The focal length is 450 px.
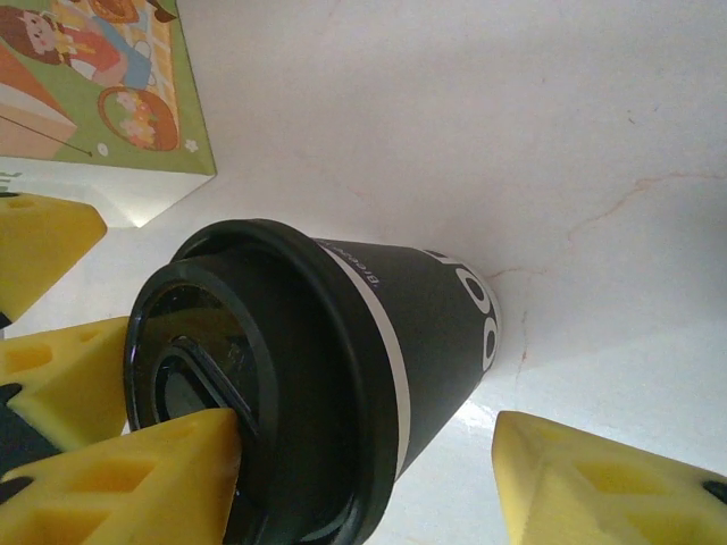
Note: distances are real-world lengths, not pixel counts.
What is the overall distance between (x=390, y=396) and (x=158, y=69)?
276 millimetres

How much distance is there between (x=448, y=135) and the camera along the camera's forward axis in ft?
0.624

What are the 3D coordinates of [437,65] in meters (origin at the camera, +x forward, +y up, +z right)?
(0.190, 0.089, 0.033)

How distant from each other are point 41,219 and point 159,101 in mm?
116

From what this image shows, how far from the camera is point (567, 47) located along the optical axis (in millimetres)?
160

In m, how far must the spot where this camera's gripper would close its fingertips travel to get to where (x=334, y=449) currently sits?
0.011

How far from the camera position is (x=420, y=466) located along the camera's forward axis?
212 mm

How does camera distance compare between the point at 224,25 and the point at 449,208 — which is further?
the point at 224,25

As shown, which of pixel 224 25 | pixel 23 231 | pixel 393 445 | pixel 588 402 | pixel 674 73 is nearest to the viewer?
pixel 393 445

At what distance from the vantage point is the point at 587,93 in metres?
0.157

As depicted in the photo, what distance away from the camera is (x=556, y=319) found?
170mm

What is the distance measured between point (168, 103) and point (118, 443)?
0.254 metres

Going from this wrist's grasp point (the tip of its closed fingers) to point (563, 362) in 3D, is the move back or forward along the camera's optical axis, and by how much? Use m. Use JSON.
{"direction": "forward", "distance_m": 0.076}

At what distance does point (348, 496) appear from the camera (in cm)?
8.8

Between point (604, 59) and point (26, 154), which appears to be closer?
point (604, 59)

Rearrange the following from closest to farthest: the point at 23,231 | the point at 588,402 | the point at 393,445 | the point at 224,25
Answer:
1. the point at 393,445
2. the point at 588,402
3. the point at 23,231
4. the point at 224,25

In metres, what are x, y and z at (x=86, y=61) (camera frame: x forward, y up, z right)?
(0.242, 0.115, -0.150)

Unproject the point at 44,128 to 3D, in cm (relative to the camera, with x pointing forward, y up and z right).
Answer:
(21.6, 7.0, -15.5)

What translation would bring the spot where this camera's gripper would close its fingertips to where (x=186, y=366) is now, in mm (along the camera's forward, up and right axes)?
(6, 13, -41)

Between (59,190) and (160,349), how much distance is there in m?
0.206

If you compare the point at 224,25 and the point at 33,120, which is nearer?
the point at 33,120

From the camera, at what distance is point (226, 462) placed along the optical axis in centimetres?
8.6

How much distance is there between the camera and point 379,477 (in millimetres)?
86

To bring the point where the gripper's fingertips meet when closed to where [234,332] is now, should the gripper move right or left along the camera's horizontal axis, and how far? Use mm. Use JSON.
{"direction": "left", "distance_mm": 27}

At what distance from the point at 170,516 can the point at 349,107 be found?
0.644 feet

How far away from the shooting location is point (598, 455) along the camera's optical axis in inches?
2.81

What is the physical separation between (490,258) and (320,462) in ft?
0.409
